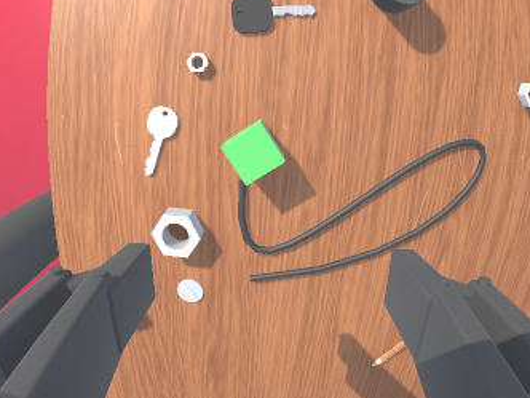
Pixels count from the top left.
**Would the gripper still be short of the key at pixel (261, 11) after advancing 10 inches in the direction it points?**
Nope.

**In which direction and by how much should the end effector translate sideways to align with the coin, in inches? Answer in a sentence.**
The left/right gap between the gripper fingers and the coin measures 2.6 inches to the left.

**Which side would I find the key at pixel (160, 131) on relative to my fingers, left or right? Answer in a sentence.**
To center on the key at pixel (160, 131), the arm must translate left.

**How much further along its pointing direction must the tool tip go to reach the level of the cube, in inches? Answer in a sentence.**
The forward distance from the fingertips along the approach axis to the cube is 4.1 inches.

